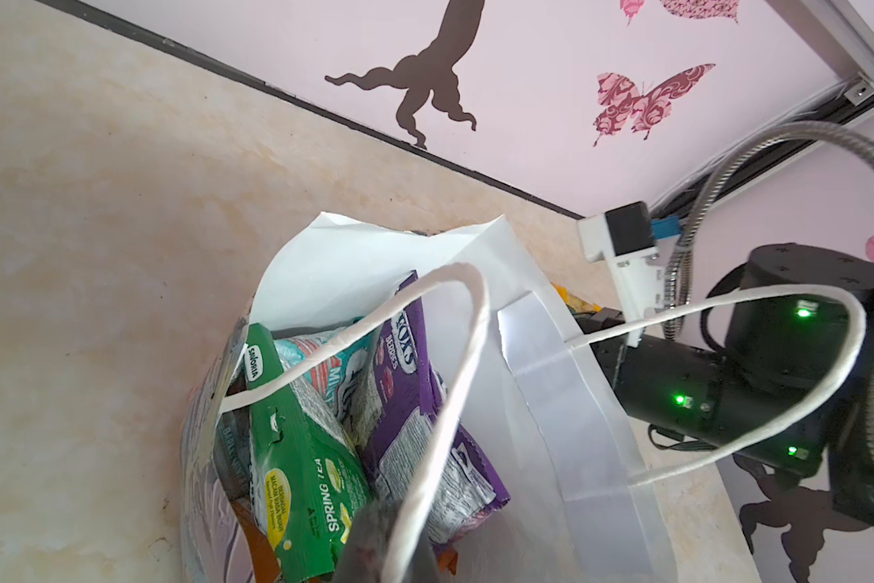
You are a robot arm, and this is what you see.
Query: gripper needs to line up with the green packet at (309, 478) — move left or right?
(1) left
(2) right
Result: 1
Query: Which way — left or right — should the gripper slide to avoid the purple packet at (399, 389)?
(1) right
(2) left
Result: 2
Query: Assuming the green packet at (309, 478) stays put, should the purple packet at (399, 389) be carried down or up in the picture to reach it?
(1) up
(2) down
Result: 2
